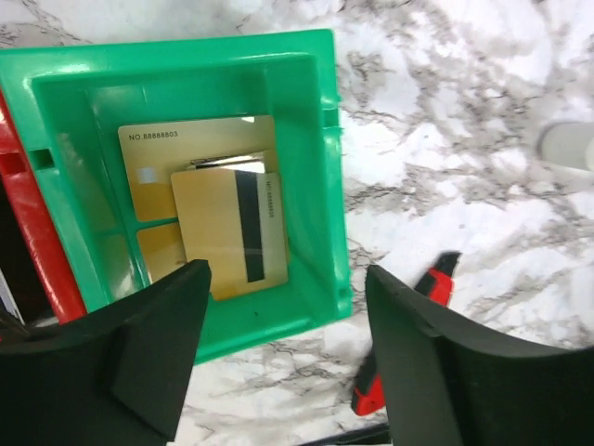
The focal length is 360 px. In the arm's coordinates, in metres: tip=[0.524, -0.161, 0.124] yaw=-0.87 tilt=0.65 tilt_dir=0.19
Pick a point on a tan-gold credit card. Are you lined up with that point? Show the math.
Tan-gold credit card: pixel (229, 208)
Spot straight below the gripper: (241, 217)
Offset right in the picture ≈ -0.007 m
Offset up in the picture ≈ 0.007 m
Picture right, in the arm's axes = (cos(yaw), sin(yaw)) = (cos(-0.87), sin(-0.87)) = (0.645, -0.764)
Picture up, in the arm's axes = (-sin(yaw), cos(yaw)) = (0.764, 0.645)
Move = offset right × picture right + offset up × picture up = -0.007 × (0.645, -0.764) + 0.007 × (0.764, 0.645) = (0.001, 0.010) m
Target = tip + move = (0.524, -0.161) + (0.001, 0.010) = (0.525, -0.151) m
Length of the move = √(0.001² + 0.010²) = 0.010 m
Lined up (within 0.02 m)? 0.010 < 0.02, so yes
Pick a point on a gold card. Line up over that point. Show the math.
Gold card: pixel (161, 245)
Spot straight below the gripper: (241, 217)
Offset right in the picture ≈ -0.049 m
Offset up in the picture ≈ -0.015 m
Picture right, in the arm's axes = (cos(yaw), sin(yaw)) = (cos(-0.87), sin(-0.87)) = (0.645, -0.764)
Picture up, in the arm's axes = (-sin(yaw), cos(yaw)) = (0.764, 0.645)
Move = offset right × picture right + offset up × picture up = -0.049 × (0.645, -0.764) + (-0.015) × (0.764, 0.645) = (-0.043, 0.028) m
Target = tip + move = (0.524, -0.161) + (-0.043, 0.028) = (0.481, -0.133) m
Length of the move = √((-0.043)² + 0.028²) = 0.051 m
Lined up before moving (within 0.02 m)? 0.051 ≥ 0.02, so no
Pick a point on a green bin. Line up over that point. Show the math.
Green bin: pixel (71, 97)
Spot straight below the gripper: (241, 217)
Offset right in the picture ≈ -0.076 m
Offset up in the picture ≈ 0.071 m
Picture right, in the arm's axes = (cos(yaw), sin(yaw)) = (cos(-0.87), sin(-0.87)) = (0.645, -0.764)
Picture up, in the arm's axes = (-sin(yaw), cos(yaw)) = (0.764, 0.645)
Move = offset right × picture right + offset up × picture up = -0.076 × (0.645, -0.764) + 0.071 × (0.764, 0.645) = (0.005, 0.104) m
Target = tip + move = (0.524, -0.161) + (0.005, 0.104) = (0.529, -0.057) m
Length of the move = √(0.005² + 0.104²) = 0.104 m
Lined up before moving (within 0.02 m)? 0.104 ≥ 0.02, so no
